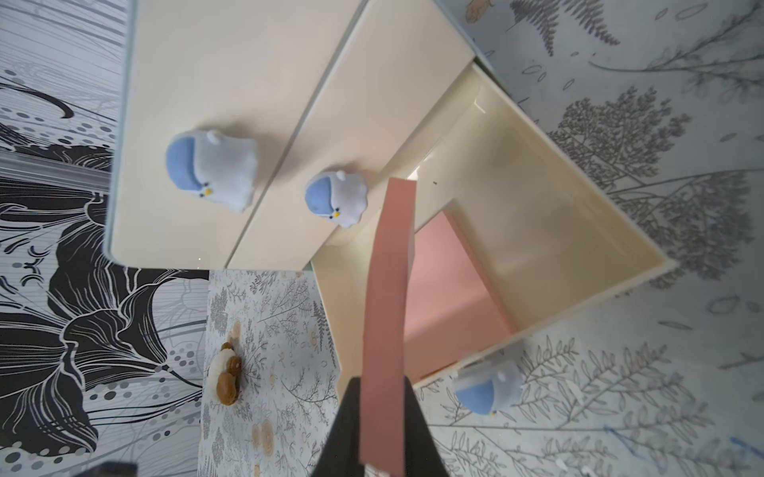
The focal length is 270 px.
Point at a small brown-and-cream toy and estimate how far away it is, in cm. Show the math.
Position in the image: (224, 373)
Edge pixels: (208, 371), (239, 375)
Size in pixels = sqrt((239 - 208)**2 + (375 - 371)**2) = 31 px
Real size ~ 4.9 cm
Distance from the camera = focal length * real size / size in pixels = 270 * 4.9 / 31 = 42.7 cm
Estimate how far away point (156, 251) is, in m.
0.138
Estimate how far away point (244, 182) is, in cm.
9.9
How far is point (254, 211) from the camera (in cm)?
14.3
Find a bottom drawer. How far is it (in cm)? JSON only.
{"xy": [561, 251], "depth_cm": 13.5}
